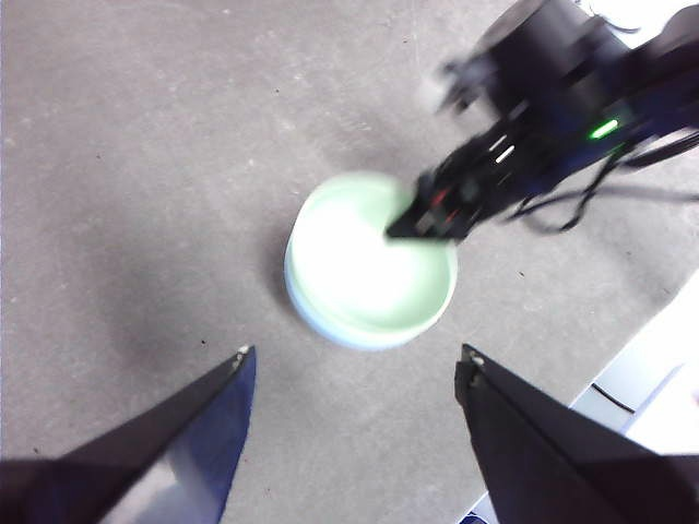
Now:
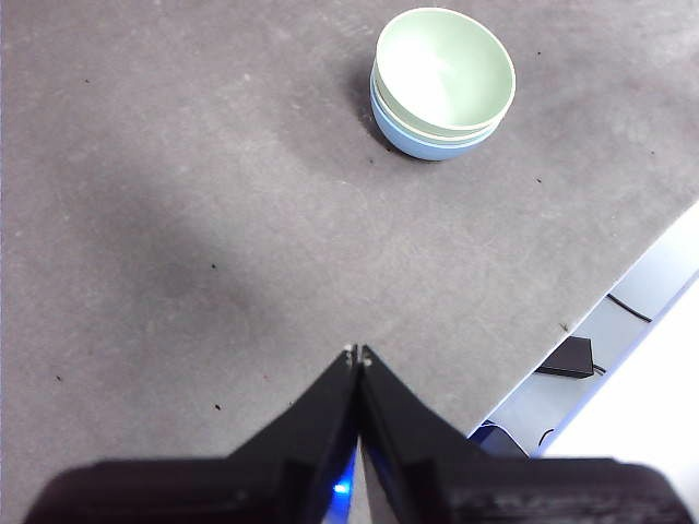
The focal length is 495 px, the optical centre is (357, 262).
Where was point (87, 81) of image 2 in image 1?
[99, 157]
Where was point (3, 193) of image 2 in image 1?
[4, 259]
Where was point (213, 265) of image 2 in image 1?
[203, 341]
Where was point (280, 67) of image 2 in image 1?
[283, 154]
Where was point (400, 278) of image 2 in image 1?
[386, 363]
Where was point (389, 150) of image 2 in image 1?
hidden
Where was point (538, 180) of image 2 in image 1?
[521, 273]
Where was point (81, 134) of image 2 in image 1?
[87, 207]
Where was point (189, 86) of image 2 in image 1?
[196, 168]
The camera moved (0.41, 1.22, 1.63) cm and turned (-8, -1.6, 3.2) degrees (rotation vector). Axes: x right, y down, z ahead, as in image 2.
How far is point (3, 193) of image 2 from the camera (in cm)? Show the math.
Match in image 1: (4, 259)
Lens distortion: small
Without the rotation = (4, 259) rotated by (8, 1.6, -3.2) degrees = (20, 209)
Disparity in x = 20 - 3 = 17 px
Pixels from centre = 20 - 357 = -337 px
Depth = (focal length · move right - pixels from centre · move ahead) / disparity = (495 · 0.41 - (-337) · 1.63) / 17 = (202.95 - (-549.31)) / 17 = 752.26 / 17 = 44.3 cm
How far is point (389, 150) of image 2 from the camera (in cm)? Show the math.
Match in image 1: hidden, so can't triangulate
Depth by eye ≈ 52.9 cm
